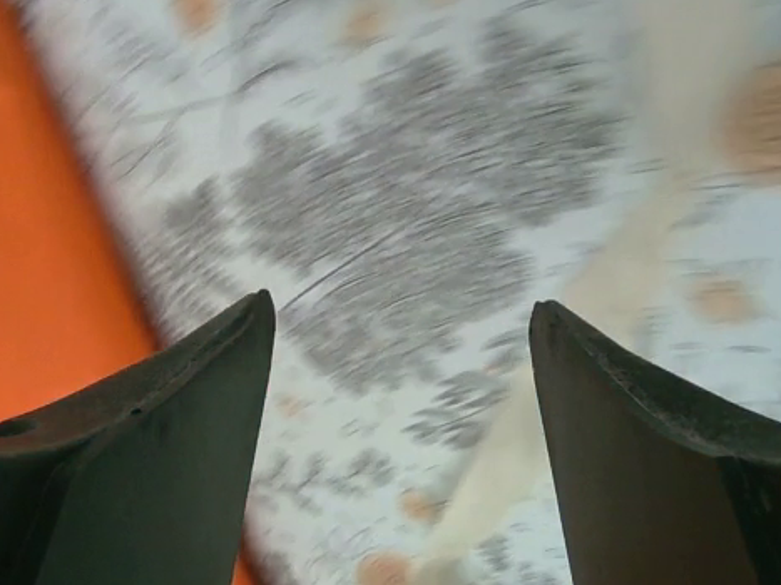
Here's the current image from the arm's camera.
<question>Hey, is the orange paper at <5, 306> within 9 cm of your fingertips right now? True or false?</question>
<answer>False</answer>
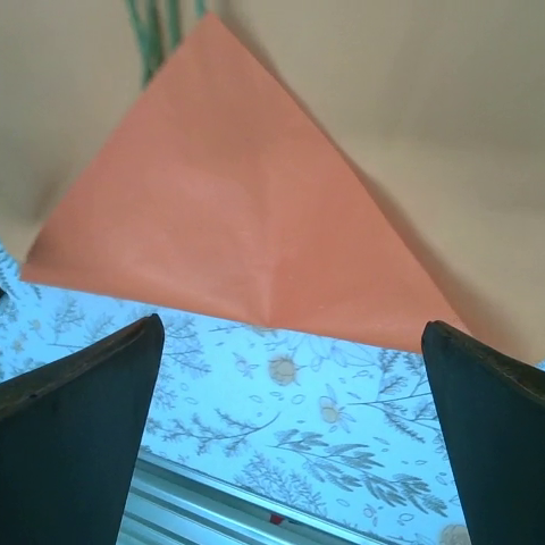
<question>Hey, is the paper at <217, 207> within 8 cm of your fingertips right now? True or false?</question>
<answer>False</answer>
